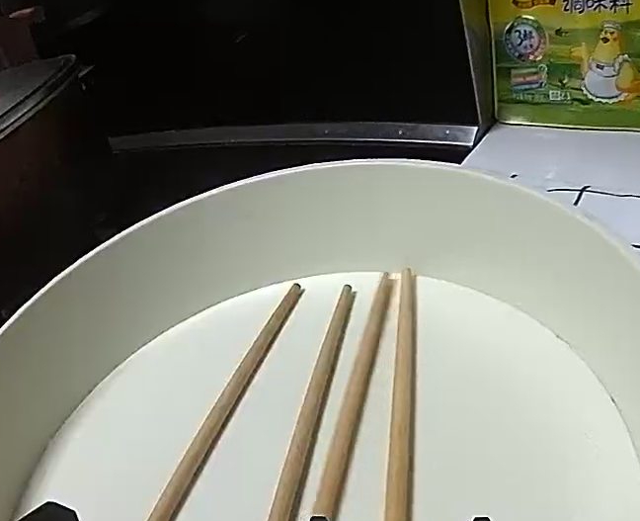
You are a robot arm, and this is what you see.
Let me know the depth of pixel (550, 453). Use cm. 19.2
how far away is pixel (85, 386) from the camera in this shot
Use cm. 28.9
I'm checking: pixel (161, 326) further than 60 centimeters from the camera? Nope
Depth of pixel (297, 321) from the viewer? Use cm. 28.6
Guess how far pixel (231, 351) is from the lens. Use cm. 28.4
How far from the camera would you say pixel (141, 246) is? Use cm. 29.3
